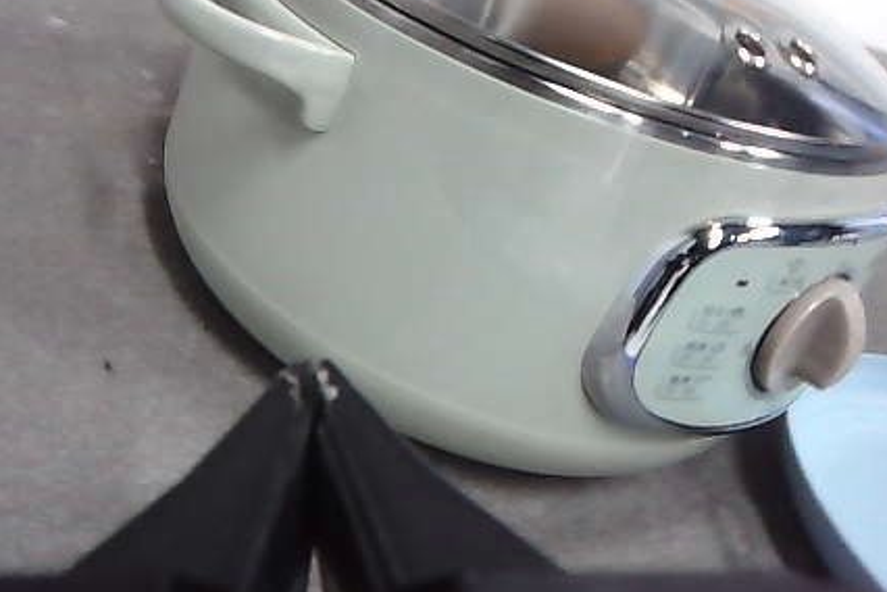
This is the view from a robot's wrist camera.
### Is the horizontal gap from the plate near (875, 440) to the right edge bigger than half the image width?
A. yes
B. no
B

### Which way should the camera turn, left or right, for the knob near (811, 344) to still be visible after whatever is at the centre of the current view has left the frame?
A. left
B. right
B

